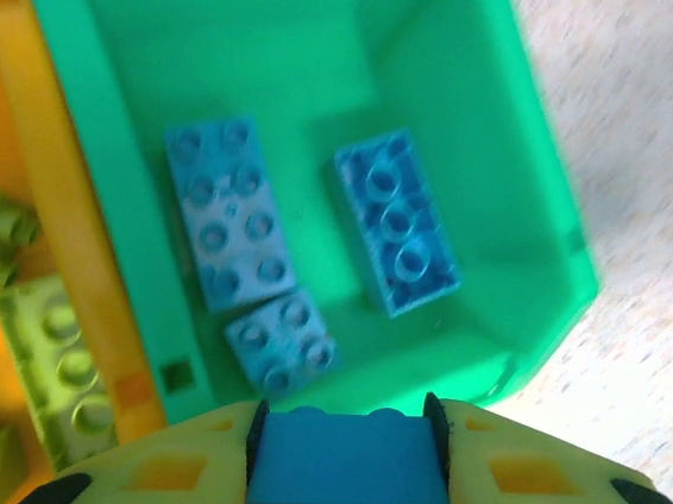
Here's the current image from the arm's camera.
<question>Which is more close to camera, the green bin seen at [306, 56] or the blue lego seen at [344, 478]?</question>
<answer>blue lego</answer>
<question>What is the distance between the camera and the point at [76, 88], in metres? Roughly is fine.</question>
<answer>0.10</answer>
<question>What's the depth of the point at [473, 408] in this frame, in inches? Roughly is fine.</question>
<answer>3</answer>
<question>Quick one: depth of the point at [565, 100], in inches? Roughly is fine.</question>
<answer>9</answer>
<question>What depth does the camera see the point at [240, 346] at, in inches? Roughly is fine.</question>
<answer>6</answer>
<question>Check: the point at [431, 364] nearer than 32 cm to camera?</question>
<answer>yes</answer>
